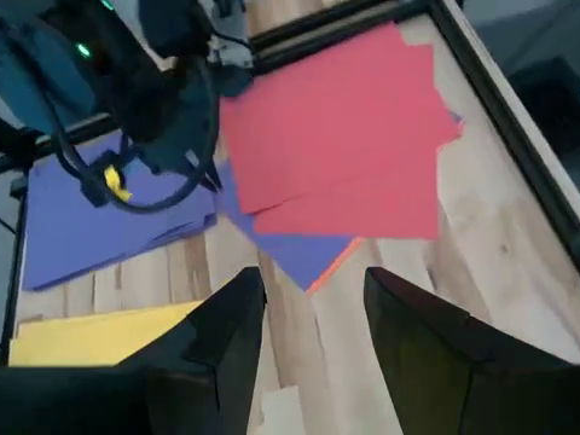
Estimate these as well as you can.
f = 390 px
Looking at point (452, 202) and point (222, 401), the camera sits closer to point (222, 401).
The direct distance between point (145, 334) and point (59, 228) works out to 244 millimeters.
Of point (59, 228) and point (145, 334), the shallower in depth is point (145, 334).
Comparing point (41, 155) with point (481, 257), the object at greater depth is point (41, 155).
The straight-line distance between point (41, 155) and point (481, 257) is 717 millimeters.
In camera coordinates, point (418, 320) has a depth of 74 millimeters.
